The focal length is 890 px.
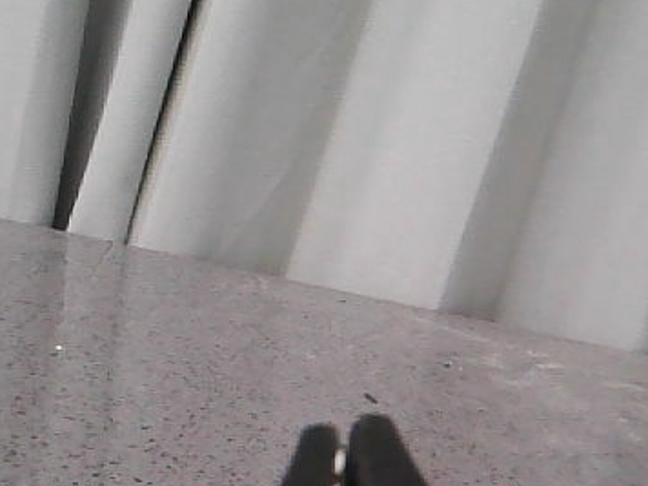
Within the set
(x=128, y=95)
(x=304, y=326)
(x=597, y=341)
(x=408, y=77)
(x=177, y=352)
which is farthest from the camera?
(x=597, y=341)

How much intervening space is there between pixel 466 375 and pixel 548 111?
236mm

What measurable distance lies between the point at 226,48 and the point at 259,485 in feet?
1.13

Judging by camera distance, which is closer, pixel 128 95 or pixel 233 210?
pixel 128 95

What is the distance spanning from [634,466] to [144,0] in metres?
0.42

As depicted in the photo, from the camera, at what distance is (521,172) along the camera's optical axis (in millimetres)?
691

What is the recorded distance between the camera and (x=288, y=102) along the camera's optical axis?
2.192ft

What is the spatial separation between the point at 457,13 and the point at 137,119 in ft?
0.79

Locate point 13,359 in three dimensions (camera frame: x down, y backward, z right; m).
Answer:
(0.054, -0.424, -0.145)

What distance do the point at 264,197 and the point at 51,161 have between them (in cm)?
15.6

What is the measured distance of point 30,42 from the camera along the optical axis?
60.2 centimetres

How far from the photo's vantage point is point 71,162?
648mm

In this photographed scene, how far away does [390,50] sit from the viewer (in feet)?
2.19

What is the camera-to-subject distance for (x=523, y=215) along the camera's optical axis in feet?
2.33

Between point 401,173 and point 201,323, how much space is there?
0.717 feet

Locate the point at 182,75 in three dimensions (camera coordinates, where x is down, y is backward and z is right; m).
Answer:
(-0.116, -0.626, -0.098)

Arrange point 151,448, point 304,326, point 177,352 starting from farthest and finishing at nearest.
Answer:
1. point 304,326
2. point 177,352
3. point 151,448

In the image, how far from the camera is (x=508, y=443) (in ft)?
1.56

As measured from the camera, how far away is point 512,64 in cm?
63.8

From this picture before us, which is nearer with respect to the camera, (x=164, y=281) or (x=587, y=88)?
(x=164, y=281)

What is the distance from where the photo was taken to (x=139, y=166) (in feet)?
2.10

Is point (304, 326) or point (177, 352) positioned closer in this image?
point (177, 352)

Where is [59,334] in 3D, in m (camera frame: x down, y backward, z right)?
(0.047, -0.465, -0.136)
